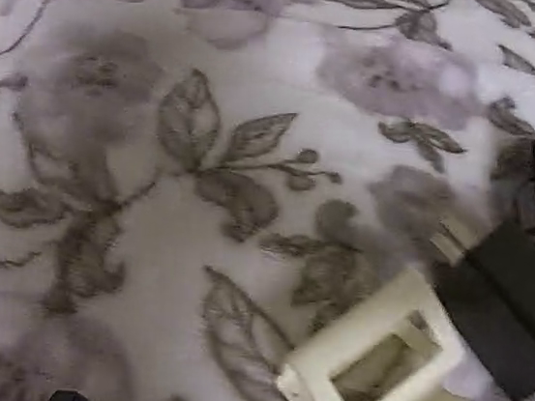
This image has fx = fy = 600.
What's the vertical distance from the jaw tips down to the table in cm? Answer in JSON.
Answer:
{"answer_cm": 5.8}
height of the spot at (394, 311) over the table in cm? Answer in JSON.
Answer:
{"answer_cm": 2.8}
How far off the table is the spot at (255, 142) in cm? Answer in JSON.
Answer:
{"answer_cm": 0.0}
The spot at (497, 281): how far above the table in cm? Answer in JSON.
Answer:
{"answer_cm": 3.5}
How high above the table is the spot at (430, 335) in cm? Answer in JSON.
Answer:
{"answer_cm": 2.3}
